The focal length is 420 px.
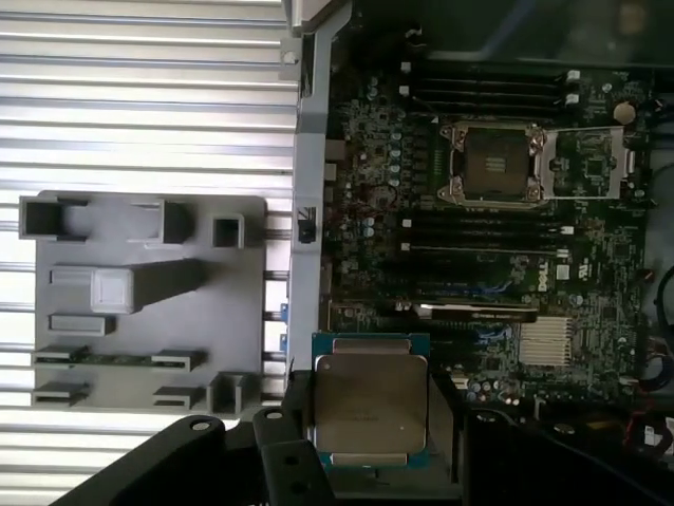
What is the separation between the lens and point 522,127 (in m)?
0.375

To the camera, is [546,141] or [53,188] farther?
[53,188]

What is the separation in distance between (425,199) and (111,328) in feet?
1.052

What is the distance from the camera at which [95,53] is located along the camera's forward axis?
399 millimetres

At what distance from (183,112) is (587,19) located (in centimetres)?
34.5

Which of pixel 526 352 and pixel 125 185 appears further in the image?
pixel 125 185

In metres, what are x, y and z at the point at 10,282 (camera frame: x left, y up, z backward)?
(0.320, -0.029, -0.405)

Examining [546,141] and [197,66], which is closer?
[546,141]

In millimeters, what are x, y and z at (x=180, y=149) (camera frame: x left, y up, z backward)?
(151, 99, -401)

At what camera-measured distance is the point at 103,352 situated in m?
0.399

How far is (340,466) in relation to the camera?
6.23 inches

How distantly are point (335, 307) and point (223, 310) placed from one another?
0.357 feet

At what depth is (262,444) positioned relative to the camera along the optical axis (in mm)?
101

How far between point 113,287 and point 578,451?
0.836 ft

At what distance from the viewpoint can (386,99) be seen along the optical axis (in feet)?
1.233

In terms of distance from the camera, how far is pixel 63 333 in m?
0.386

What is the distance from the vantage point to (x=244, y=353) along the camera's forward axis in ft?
1.312

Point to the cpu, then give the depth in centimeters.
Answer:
[371,399], 15.5 centimeters
